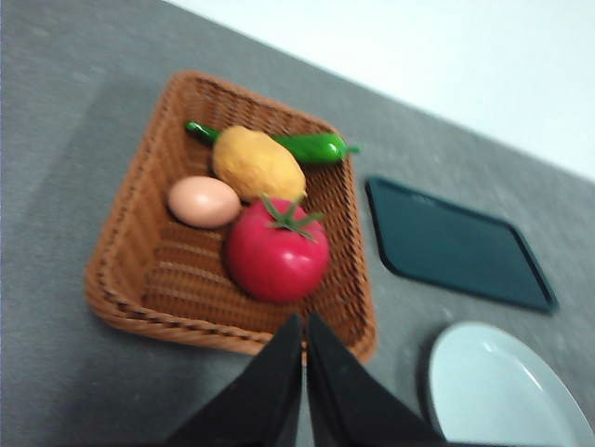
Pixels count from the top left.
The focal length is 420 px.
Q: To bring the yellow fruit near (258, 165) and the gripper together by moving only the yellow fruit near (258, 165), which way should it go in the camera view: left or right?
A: Right
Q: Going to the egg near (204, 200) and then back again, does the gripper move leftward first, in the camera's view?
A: Yes
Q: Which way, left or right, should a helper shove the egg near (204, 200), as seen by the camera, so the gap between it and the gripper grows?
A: Left
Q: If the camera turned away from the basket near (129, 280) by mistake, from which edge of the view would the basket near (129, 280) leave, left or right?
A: Left
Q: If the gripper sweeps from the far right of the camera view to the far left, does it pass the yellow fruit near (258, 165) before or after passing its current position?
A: After
